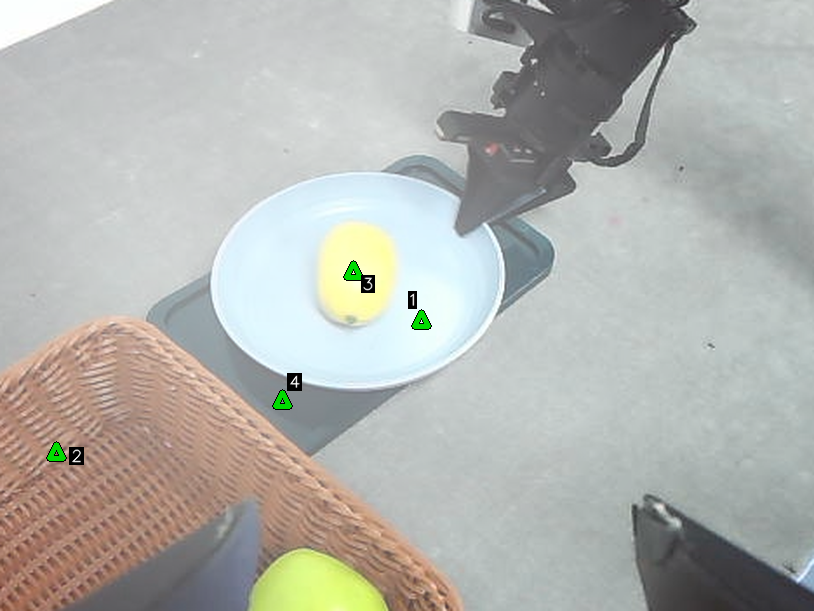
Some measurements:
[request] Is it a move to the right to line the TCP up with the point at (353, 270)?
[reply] no
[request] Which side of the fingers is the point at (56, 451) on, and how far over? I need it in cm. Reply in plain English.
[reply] The TCP must translate sideways to align with the point at (56, 451), by 23.6 cm to the left.
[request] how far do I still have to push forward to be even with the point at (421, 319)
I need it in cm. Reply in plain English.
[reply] Only counting the approach direction, the point at (421, 319) is forward of the fingertip plane by 42.8 cm.
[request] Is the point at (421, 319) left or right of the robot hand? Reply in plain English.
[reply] To bring the tool in line with the point at (421, 319), nudge it left.
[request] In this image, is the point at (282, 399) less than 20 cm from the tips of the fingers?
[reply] no
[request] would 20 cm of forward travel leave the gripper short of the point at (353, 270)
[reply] yes
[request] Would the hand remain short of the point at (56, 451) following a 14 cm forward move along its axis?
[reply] yes
